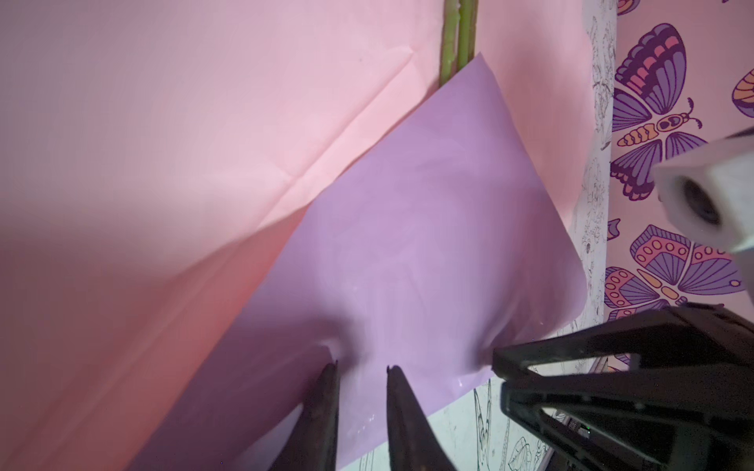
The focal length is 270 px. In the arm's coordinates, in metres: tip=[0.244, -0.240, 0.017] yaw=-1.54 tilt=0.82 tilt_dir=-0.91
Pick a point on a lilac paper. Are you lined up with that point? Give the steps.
Lilac paper: at (408, 224)
Going straight down, the gripper lands at: (344, 372)
Error right in the image: about 0.028 m
Error up in the image: about 0.053 m
Image right, in the arm's axes = (cos(yaw), sin(yaw)) = (cos(-1.54), sin(-1.54)) = (0.031, -1.000)
Image up, in the arm's axes = (-sin(yaw), cos(yaw)) = (1.000, 0.031)
Move = error right * image right + error up * image up = 0.028 * (0.031, -1.000) + 0.053 * (1.000, 0.031) = (0.054, -0.026) m
New position = tip + move = (0.244, -0.240) + (0.054, -0.026) = (0.298, -0.266) m
Length of the move = sqrt(0.054^2 + (-0.026)^2) = 0.060 m
Lined up (within 0.02 m)? 0.060 >= 0.02, so no
